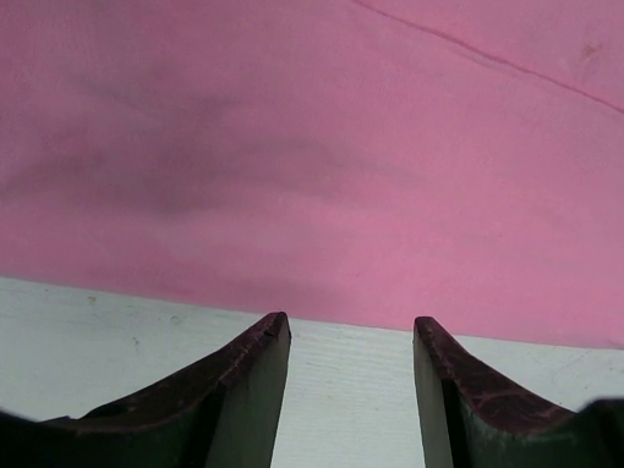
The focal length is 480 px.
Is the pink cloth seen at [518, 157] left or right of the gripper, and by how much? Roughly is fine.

7 cm to the right

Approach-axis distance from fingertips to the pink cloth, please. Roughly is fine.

~8 cm

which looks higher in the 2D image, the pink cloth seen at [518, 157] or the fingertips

the pink cloth seen at [518, 157]

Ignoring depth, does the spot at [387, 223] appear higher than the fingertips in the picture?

yes

